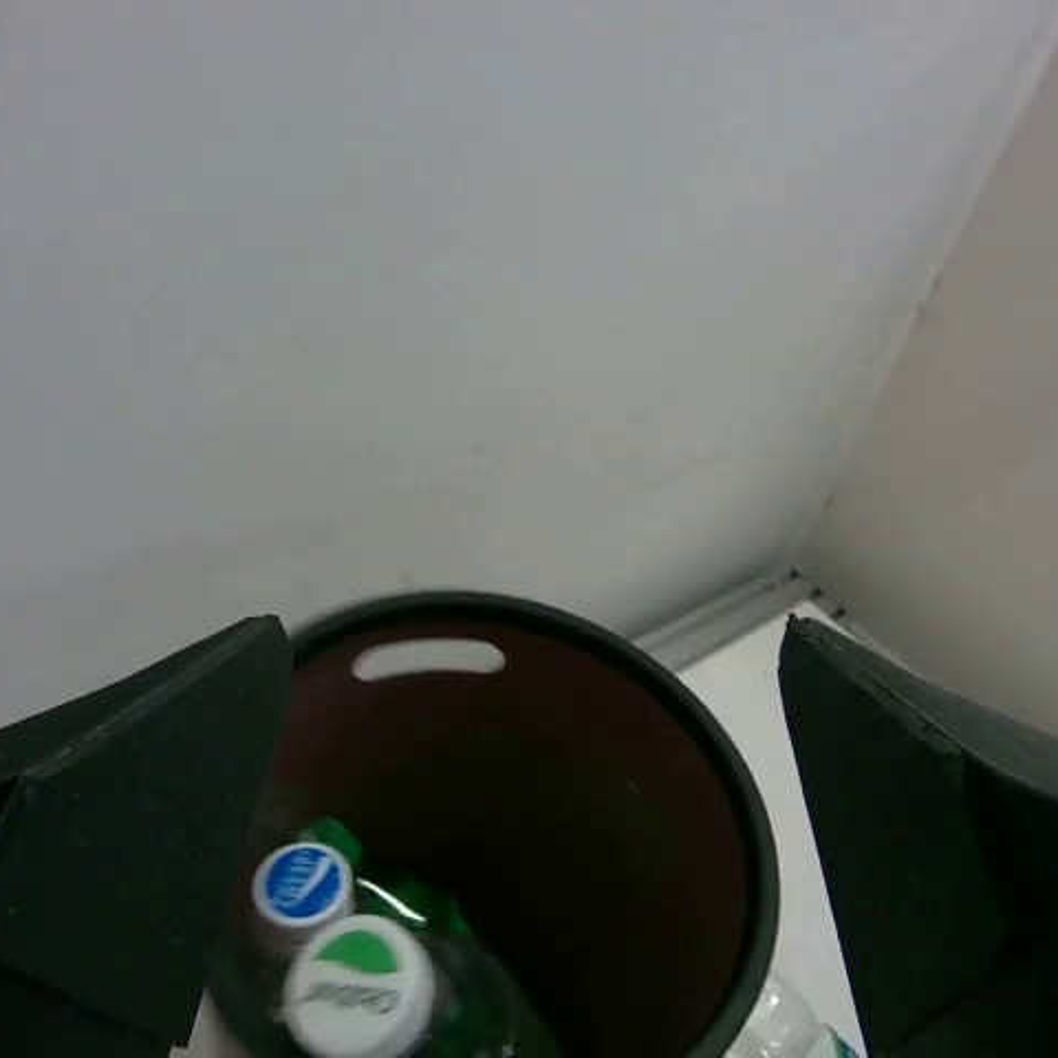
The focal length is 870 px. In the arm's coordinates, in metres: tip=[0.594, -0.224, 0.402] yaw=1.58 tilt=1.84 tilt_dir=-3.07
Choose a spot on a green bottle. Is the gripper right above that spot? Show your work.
Green bottle: at (362, 988)
Where the gripper would land: (433, 994)
Gap right in the picture ≈ -0.018 m
Gap up in the picture ≈ 0.000 m
Picture right, in the arm's axes = (cos(yaw), sin(yaw)) = (cos(1.58), sin(1.58)) = (-0.009, 1.000)
Picture up, in the arm's axes = (-sin(yaw), cos(yaw)) = (-1.000, -0.009)
Move = gap right · picture right + gap up · picture up = -0.018 · (-0.009, 1.000) + 0.000 · (-1.000, -0.009) = (0.000, -0.018) m
New position = tip + move = (0.594, -0.224) + (0.000, -0.018) = (0.594, -0.242) m
Length of the move = √(0.000² + (-0.018)²) = 0.018 m
Lined up (within 0.02 m)? 0.018 < 0.02, so yes
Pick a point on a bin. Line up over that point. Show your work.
Bin: at (721, 761)
Where the gripper would land: (433, 994)
Gap right in the picture ≈ 0.097 m
Gap up in the picture ≈ 0.104 m
Picture right, in the arm's axes = (cos(yaw), sin(yaw)) = (cos(1.58), sin(1.58)) = (-0.009, 1.000)
Picture up, in the arm's axes = (-sin(yaw), cos(yaw)) = (-1.000, -0.009)
Move = gap right · picture right + gap up · picture up = 0.097 · (-0.009, 1.000) + 0.104 · (-1.000, -0.009) = (-0.105, 0.096) m
New position = tip + move = (0.594, -0.224) + (-0.105, 0.096) = (0.489, -0.128) m
Length of the move = √((-0.105)² + 0.096²) = 0.142 m
Lined up to begin with (within 0.02 m)? 0.142 ≥ 0.02, so no
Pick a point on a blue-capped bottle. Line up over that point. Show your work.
Blue-capped bottle: at (303, 889)
Where the gripper would land: (433, 994)
Gap right in the picture ≈ -0.043 m
Gap up in the picture ≈ 0.049 m
Picture right, in the arm's axes = (cos(yaw), sin(yaw)) = (cos(1.58), sin(1.58)) = (-0.009, 1.000)
Picture up, in the arm's axes = (-sin(yaw), cos(yaw)) = (-1.000, -0.009)
Move = gap right · picture right + gap up · picture up = -0.043 · (-0.009, 1.000) + 0.049 · (-1.000, -0.009) = (-0.049, -0.043) m
New position = tip + move = (0.594, -0.224) + (-0.049, -0.043) = (0.545, -0.267) m
Length of the move = √((-0.049)² + (-0.043)²) = 0.065 m
Lined up to begin with (within 0.02 m)? 0.065 ≥ 0.02, so no
